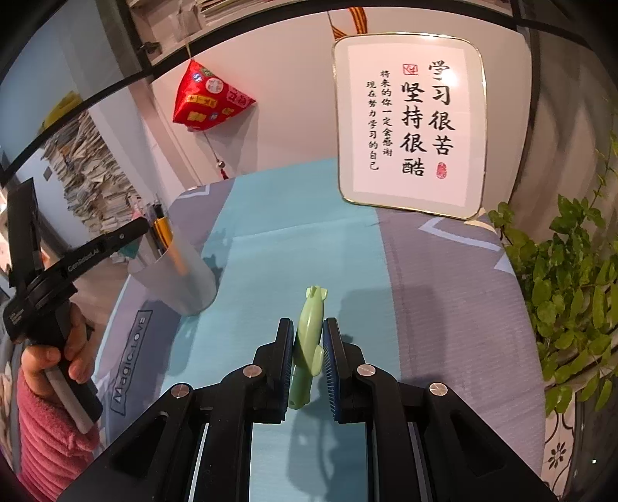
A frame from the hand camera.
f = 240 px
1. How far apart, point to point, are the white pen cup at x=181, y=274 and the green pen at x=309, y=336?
About 0.172 m.
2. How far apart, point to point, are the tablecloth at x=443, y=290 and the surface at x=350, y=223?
About 0.142 m.
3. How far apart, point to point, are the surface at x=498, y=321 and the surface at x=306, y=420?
About 0.202 m.
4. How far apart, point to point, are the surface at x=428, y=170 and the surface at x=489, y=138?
About 0.495 m.
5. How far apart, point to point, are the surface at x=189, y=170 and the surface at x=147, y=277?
About 0.623 m.
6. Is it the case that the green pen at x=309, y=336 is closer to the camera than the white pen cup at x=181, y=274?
Yes.
